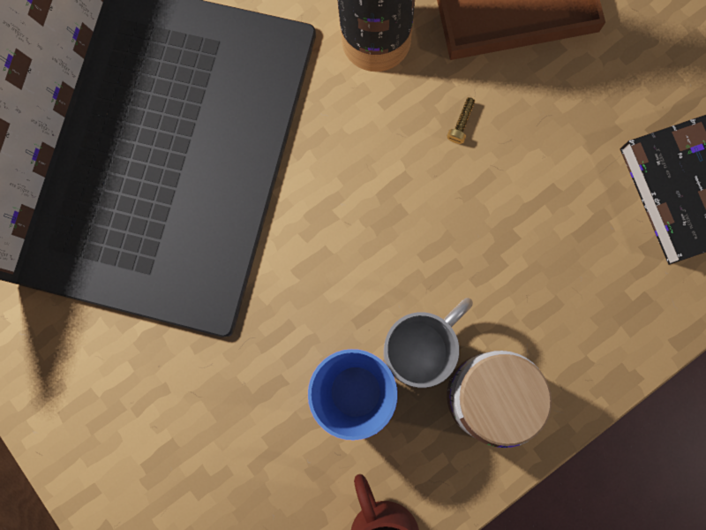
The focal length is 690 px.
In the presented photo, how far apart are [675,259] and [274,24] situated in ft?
1.59

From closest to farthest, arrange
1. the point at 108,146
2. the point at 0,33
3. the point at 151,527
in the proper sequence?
the point at 0,33 → the point at 151,527 → the point at 108,146

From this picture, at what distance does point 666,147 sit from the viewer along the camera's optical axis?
2.282ft

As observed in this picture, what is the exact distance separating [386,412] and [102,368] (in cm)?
30.4

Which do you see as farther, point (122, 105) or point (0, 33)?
point (122, 105)

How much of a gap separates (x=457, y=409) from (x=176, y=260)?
321mm

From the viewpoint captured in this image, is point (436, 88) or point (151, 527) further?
point (436, 88)

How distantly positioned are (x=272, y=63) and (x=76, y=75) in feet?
0.69

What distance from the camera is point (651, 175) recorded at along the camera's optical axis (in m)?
0.69

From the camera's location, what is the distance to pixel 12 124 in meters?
0.67

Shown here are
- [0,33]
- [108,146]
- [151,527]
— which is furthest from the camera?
[108,146]

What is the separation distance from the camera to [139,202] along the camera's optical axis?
2.362 feet

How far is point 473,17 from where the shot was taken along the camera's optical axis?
2.462 feet

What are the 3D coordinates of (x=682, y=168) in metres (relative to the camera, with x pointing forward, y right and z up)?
(0.692, 0.331, 0.097)

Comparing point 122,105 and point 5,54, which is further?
point 122,105

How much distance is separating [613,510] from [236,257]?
1155mm

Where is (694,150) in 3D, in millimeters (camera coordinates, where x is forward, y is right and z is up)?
(694, 345, 115)

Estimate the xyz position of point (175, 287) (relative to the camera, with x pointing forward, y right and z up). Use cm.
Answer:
(70.5, -18.2, -2.3)

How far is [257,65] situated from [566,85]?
33.2cm

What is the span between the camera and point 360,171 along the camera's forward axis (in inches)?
28.75

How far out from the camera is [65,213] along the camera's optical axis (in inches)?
28.38

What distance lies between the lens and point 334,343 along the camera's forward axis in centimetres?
70.3

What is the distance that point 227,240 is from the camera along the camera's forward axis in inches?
28.00
